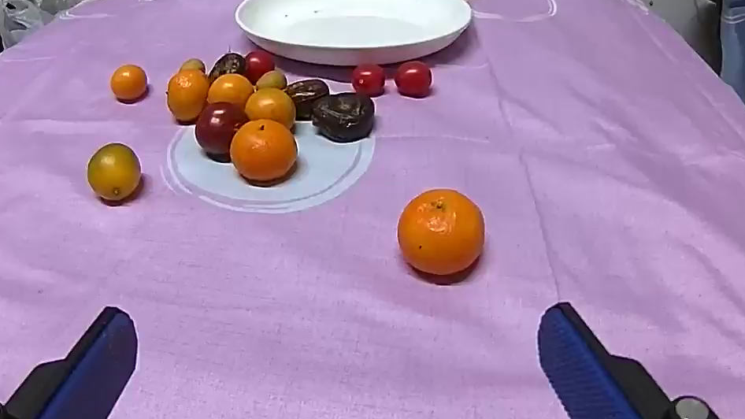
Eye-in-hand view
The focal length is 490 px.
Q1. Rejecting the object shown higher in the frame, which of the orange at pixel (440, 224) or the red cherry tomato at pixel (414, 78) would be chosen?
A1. the orange

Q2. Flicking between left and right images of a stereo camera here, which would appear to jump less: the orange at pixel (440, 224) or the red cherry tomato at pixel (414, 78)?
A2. the red cherry tomato

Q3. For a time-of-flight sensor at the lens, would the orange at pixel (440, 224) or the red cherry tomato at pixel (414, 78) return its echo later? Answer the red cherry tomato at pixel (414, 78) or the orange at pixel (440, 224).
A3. the red cherry tomato

